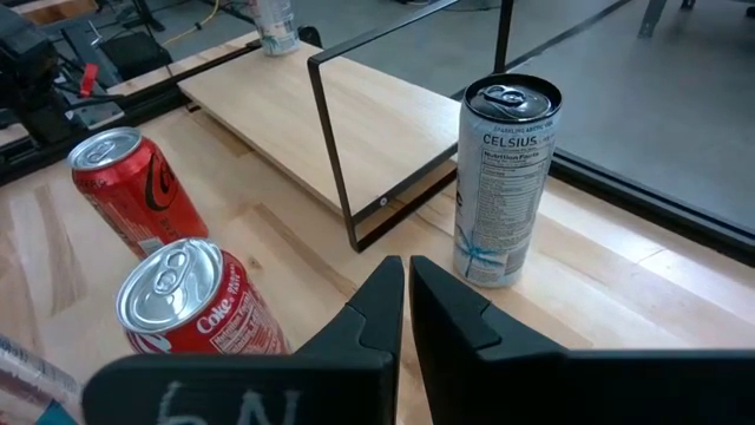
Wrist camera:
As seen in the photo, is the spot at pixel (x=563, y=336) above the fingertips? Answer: No.
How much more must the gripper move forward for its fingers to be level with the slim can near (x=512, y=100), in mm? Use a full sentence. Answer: The remaining forward travel before the fingers are even with the slim can near (x=512, y=100) is 127 mm.
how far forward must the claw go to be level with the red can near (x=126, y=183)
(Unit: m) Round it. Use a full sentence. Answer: The forward offset of the red can near (x=126, y=183) from the gripper's fingertips along the gripper's pointing direction is 0.18 m.
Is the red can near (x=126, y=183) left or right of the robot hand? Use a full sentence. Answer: To grasp the red can near (x=126, y=183), the jaws have to slide left.
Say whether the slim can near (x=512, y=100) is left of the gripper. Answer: no
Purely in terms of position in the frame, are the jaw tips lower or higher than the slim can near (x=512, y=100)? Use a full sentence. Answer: In the frame, the jaw tips appear lower than the slim can near (x=512, y=100).
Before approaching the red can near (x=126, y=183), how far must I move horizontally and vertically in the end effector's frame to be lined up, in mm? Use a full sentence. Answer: To center the red can near (x=126, y=183) on the tool axis, the gripper moves 199 mm left and 27 mm down.
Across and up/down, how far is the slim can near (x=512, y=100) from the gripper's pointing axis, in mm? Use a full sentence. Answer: In the gripper frame, pointing the fingers straight at the slim can near (x=512, y=100) calls for a shift of 66 mm right and 37 mm up.
